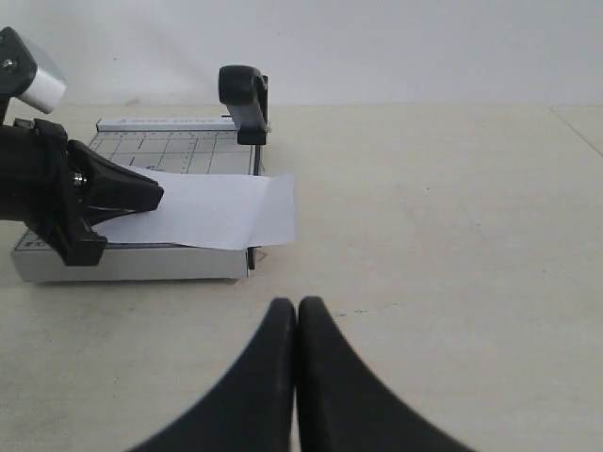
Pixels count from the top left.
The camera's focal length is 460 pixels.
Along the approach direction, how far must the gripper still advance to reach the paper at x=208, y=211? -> 27.0 cm
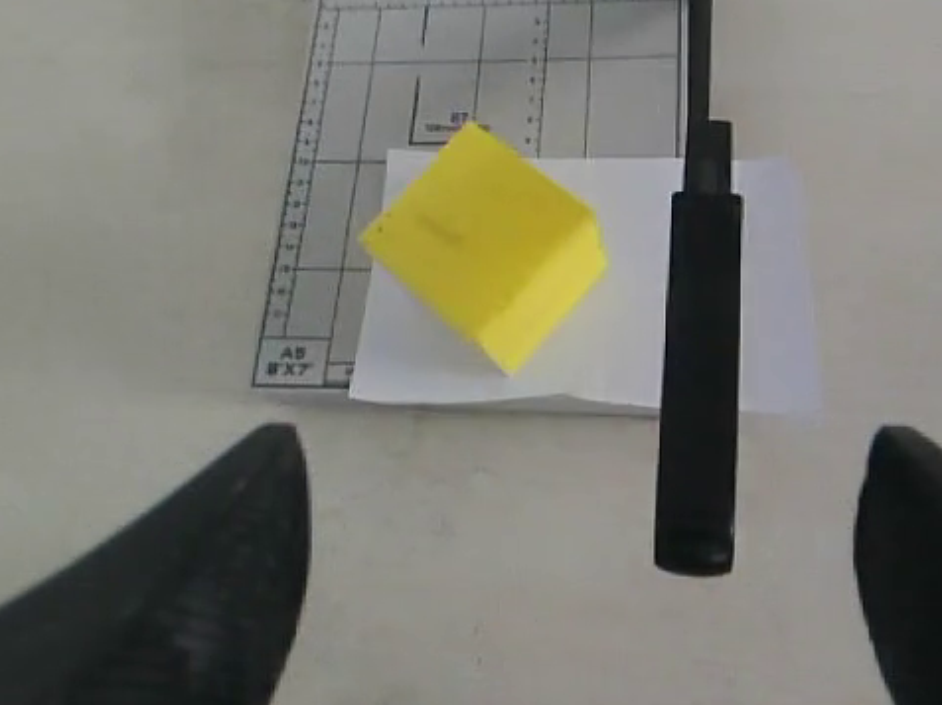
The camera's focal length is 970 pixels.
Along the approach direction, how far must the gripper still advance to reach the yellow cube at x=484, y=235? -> 21.9 cm
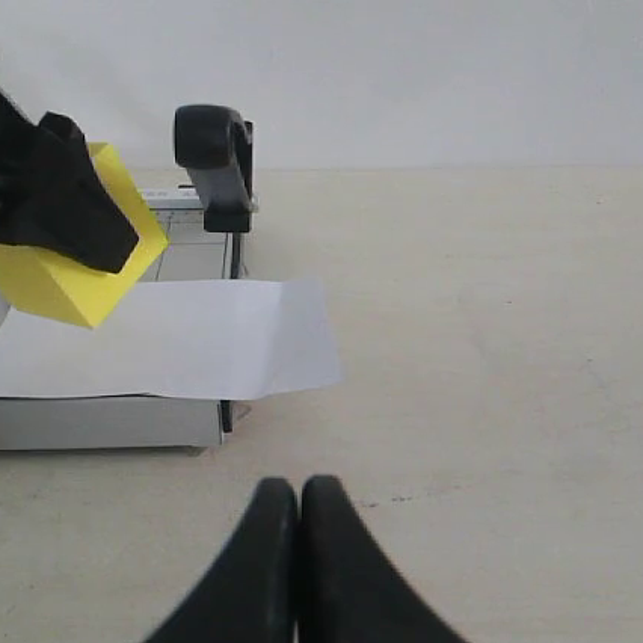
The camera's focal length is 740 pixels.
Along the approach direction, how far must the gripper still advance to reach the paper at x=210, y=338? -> 27.0 cm
